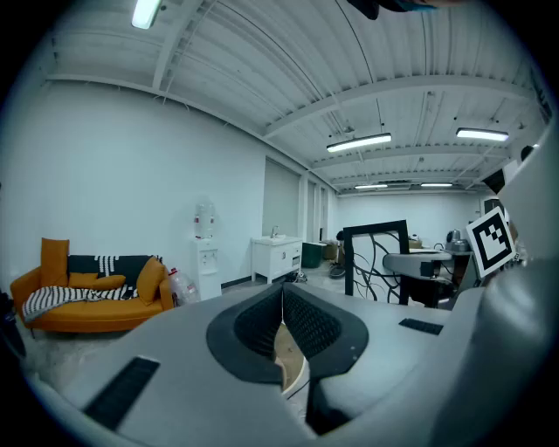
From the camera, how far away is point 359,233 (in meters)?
0.21

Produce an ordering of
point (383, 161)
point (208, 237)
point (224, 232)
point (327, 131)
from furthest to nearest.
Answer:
point (383, 161) > point (327, 131) > point (224, 232) > point (208, 237)

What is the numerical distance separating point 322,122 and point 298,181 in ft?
6.42

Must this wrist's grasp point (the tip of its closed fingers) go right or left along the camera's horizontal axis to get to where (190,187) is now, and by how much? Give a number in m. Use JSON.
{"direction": "left", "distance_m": 1.275}

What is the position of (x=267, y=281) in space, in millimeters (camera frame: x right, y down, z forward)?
(-244, 1111, 2194)

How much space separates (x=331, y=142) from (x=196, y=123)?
107.83 inches

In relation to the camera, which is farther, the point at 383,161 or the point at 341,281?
the point at 383,161

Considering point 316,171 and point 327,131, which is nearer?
point 327,131

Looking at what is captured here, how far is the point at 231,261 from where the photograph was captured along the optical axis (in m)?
2.11

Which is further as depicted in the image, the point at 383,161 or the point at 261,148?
the point at 383,161

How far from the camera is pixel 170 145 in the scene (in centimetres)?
132.8

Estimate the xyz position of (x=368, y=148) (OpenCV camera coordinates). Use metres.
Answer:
(2.161, -1.754, 2.714)

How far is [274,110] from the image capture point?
185.5 centimetres

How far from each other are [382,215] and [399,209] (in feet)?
2.44

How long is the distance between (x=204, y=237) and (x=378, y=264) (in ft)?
6.03

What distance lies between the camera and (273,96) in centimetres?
155.3

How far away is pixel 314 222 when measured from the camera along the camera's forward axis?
4.74 m

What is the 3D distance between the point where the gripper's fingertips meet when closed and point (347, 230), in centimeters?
16.3

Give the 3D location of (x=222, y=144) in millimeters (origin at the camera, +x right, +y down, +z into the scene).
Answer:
(-994, -1255, 1935)

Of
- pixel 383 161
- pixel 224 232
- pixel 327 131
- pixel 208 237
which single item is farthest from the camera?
pixel 383 161

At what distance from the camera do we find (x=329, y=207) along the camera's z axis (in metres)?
5.16

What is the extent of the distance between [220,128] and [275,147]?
1221mm

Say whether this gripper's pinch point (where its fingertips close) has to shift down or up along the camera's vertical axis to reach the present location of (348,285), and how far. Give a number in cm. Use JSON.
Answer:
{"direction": "down", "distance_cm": 7.4}

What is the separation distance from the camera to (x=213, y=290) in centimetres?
154.7

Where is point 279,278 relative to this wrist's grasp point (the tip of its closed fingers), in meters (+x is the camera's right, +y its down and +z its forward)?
(-0.037, 1.075, 2.233)

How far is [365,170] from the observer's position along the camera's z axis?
3880 millimetres

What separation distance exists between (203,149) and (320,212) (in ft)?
14.45
